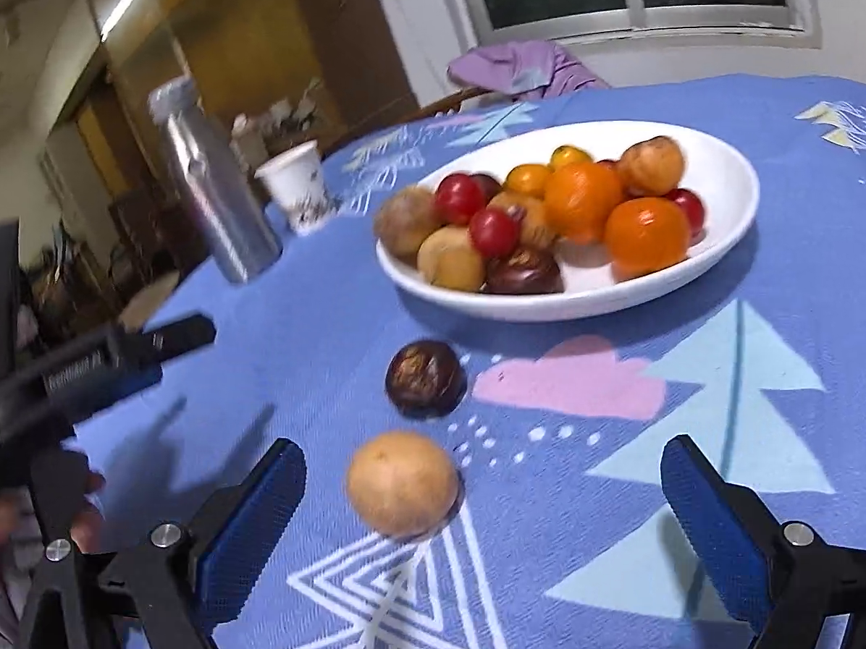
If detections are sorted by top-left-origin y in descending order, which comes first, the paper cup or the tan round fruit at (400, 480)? The tan round fruit.
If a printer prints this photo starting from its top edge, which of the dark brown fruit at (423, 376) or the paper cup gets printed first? The paper cup.
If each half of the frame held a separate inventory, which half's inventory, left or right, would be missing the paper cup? Right.
